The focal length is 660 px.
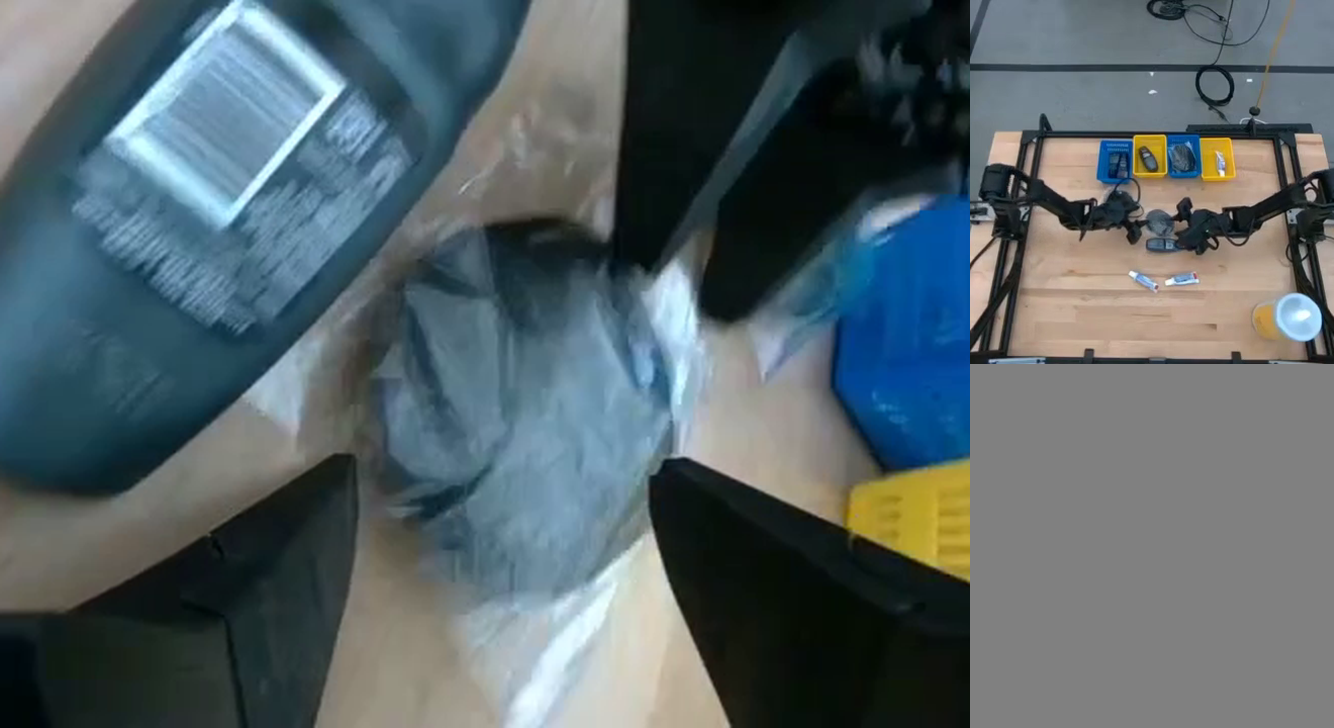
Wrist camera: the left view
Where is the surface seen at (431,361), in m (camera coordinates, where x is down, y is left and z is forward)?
(0.000, 0.009, 0.107)

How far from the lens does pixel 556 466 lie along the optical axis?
0.388 ft

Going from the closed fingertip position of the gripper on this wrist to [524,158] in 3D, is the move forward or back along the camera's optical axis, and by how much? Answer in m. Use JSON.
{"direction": "forward", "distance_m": 0.044}

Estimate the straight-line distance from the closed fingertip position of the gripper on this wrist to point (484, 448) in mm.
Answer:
6

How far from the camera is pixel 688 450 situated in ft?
0.616

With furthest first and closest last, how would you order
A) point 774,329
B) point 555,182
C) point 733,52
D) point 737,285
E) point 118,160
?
point 774,329, point 737,285, point 555,182, point 733,52, point 118,160

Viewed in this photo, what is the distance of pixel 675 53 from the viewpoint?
13.3cm

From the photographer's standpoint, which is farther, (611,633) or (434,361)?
(611,633)

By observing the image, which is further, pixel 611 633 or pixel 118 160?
pixel 611 633

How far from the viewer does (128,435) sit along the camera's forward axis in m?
0.070

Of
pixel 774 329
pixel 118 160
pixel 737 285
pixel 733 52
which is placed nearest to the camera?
pixel 118 160

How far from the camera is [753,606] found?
0.260 feet

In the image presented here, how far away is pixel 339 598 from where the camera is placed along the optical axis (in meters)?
0.092

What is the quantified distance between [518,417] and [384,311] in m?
0.030

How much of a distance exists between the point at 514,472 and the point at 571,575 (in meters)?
0.025

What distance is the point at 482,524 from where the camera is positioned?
110mm

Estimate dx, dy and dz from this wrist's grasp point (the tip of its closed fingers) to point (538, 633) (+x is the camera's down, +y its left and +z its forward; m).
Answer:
(0.036, -0.008, 0.023)

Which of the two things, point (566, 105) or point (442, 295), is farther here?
point (566, 105)

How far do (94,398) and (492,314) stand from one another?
2.58 inches

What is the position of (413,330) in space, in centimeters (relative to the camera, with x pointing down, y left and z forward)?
(-0.6, 1.2, 10.8)

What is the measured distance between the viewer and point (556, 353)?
0.120 meters

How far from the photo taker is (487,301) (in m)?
0.115

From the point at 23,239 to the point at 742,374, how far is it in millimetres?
210

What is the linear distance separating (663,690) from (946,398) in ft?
0.513

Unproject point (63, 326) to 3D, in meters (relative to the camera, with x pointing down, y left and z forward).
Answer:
(-0.004, 0.043, 0.063)

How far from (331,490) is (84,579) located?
32mm

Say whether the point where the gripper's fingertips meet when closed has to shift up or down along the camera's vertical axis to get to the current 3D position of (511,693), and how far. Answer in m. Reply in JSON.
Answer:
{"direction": "down", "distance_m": 0.044}
